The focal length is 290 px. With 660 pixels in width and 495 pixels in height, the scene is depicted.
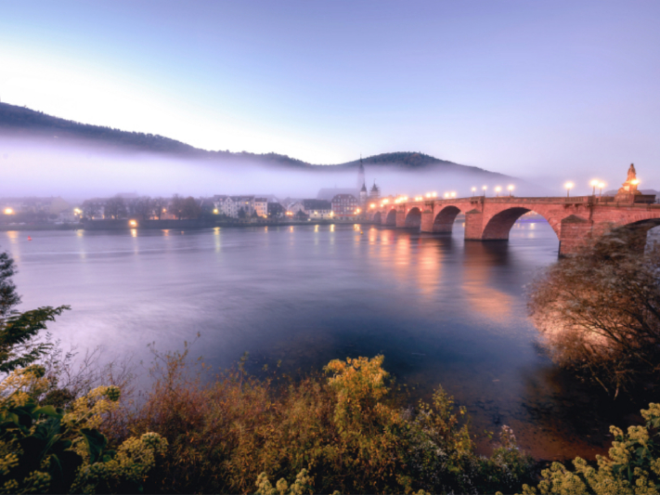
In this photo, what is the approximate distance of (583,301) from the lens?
9.96m

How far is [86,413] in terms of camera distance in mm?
3128

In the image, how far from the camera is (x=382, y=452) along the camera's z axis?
19.9ft

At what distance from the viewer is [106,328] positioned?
59.0ft

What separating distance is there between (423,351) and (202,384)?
9.56m

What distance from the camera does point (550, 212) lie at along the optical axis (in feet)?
121

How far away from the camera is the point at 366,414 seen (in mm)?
7101

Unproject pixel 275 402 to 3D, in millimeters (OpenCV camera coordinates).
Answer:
(-1631, 4616, 8703)

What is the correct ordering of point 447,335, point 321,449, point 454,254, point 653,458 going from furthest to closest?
point 454,254, point 447,335, point 321,449, point 653,458

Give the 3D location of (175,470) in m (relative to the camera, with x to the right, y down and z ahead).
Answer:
(-2.79, 4.04, 5.28)

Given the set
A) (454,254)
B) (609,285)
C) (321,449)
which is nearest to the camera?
(321,449)

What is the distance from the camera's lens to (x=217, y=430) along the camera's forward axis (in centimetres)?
689

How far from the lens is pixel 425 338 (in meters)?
15.3

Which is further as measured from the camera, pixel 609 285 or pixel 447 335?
pixel 447 335

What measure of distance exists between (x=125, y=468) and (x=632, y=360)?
14.0 metres

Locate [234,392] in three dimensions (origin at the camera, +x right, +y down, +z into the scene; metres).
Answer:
(-2.72, 4.12, 8.30)

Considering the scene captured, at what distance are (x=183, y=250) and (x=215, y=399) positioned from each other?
1965 inches

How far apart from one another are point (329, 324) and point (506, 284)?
18342mm

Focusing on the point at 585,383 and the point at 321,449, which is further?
the point at 585,383

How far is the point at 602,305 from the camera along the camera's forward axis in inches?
381

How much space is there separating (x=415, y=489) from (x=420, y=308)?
15.3m

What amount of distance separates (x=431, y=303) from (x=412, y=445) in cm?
1610

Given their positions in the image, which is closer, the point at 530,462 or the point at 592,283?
the point at 530,462
